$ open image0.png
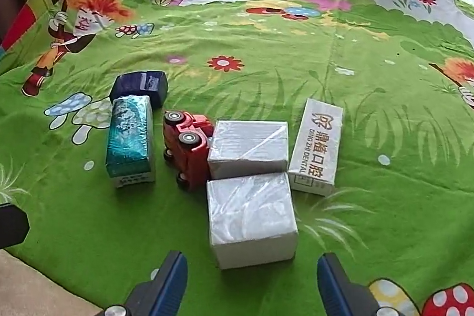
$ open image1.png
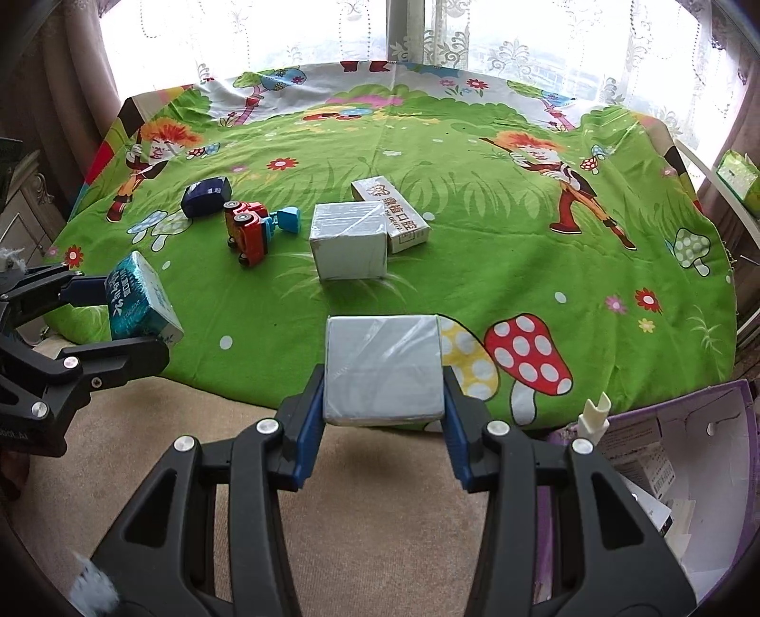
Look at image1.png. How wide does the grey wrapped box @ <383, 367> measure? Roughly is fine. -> 42 mm
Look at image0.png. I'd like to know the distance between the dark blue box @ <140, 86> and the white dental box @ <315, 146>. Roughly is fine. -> Around 155 mm, point to point.
